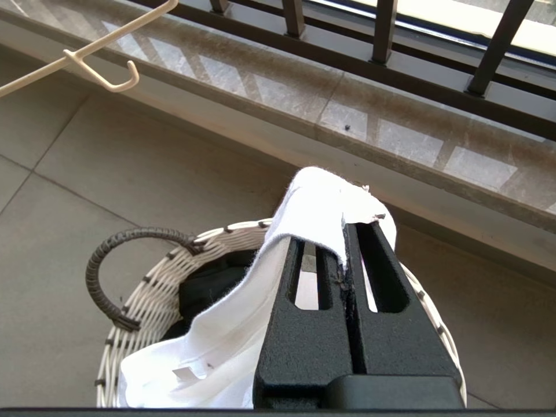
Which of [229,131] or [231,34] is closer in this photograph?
[231,34]

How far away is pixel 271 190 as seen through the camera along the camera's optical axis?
2.647ft

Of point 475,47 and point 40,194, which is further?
point 40,194

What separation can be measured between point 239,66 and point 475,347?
619 mm

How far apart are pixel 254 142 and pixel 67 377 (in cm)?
59.5

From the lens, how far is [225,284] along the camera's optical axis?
0.453m

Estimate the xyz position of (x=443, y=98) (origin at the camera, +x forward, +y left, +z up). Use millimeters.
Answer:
(467, -211, 140)

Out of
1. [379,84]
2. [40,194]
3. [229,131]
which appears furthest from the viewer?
[40,194]

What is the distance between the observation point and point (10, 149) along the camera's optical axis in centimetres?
99.4

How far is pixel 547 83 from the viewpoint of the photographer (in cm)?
42.0

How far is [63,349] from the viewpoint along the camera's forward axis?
0.792 meters

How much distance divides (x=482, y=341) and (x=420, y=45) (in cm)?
50.5

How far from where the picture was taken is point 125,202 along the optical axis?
0.872 meters

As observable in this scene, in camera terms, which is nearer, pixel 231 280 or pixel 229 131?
pixel 231 280

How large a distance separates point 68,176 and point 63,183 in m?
0.020

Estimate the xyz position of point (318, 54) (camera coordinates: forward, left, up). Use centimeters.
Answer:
(52.2, -5.8, 21.5)

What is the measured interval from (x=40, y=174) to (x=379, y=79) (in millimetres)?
850

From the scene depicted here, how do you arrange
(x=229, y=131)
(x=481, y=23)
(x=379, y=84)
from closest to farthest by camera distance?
(x=481, y=23)
(x=379, y=84)
(x=229, y=131)

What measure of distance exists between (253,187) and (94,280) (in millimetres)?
451

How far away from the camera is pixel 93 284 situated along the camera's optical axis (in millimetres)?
409

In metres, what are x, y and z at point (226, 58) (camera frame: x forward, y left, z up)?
(0.602, 0.080, 0.237)

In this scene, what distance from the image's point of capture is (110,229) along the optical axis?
866 mm

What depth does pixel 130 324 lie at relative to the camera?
0.439m
